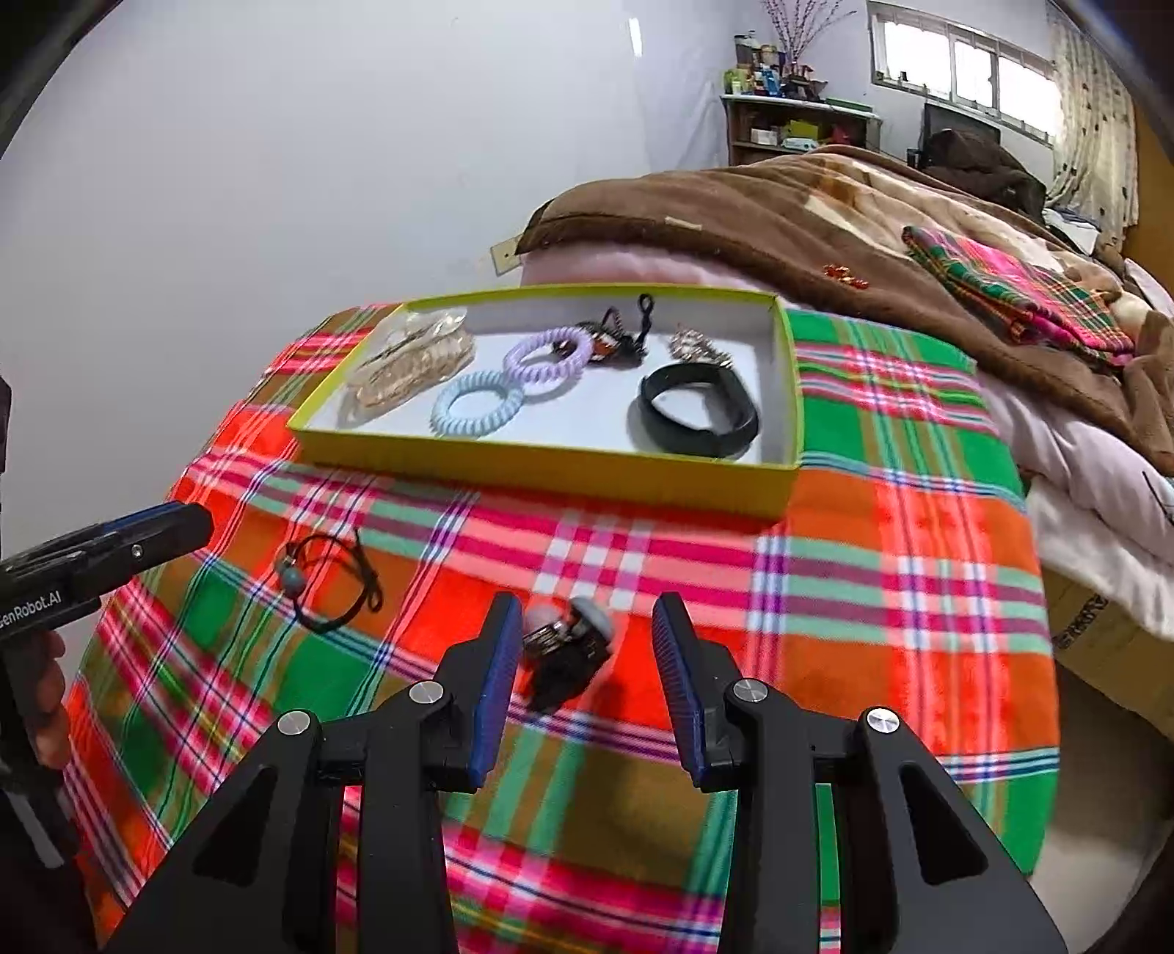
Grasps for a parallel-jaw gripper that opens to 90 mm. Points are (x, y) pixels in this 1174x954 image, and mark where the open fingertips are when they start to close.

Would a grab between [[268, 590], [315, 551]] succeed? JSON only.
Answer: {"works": true}

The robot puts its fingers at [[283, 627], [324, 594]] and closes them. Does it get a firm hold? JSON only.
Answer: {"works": false, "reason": "misses"}

